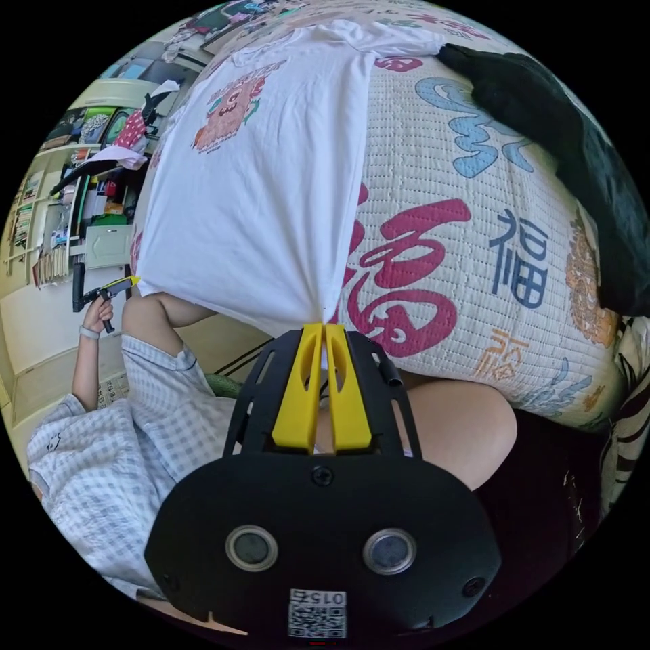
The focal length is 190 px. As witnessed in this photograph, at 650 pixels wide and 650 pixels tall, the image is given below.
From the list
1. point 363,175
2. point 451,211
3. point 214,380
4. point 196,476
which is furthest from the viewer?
point 214,380

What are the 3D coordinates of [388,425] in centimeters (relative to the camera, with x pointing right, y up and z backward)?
(2.3, -3.5, -6.2)

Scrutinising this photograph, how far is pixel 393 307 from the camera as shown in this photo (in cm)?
20.1

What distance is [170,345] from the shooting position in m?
0.343

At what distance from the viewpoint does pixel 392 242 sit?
0.179m

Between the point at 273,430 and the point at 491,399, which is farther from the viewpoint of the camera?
the point at 491,399

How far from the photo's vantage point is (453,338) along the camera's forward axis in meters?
0.181

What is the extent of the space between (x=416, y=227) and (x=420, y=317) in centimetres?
9.5

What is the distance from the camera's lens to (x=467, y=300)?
163mm

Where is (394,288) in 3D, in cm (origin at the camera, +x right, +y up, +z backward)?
(7.3, 4.5, -19.3)

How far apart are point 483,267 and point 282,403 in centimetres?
21.4

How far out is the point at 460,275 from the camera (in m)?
0.159

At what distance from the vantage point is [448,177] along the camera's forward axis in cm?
13.4

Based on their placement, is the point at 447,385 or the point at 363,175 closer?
the point at 363,175

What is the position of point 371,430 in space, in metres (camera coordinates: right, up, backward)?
(0.016, -0.036, -0.062)

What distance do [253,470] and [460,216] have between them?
242 mm

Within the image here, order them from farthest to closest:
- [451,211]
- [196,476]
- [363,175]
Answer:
1. [363,175]
2. [451,211]
3. [196,476]

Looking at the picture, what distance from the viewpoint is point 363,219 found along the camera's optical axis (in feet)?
0.603

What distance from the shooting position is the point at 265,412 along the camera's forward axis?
0.067 m

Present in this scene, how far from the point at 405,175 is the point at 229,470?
0.848 feet

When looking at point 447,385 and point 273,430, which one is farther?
point 447,385

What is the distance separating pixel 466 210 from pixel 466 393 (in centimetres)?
21.1
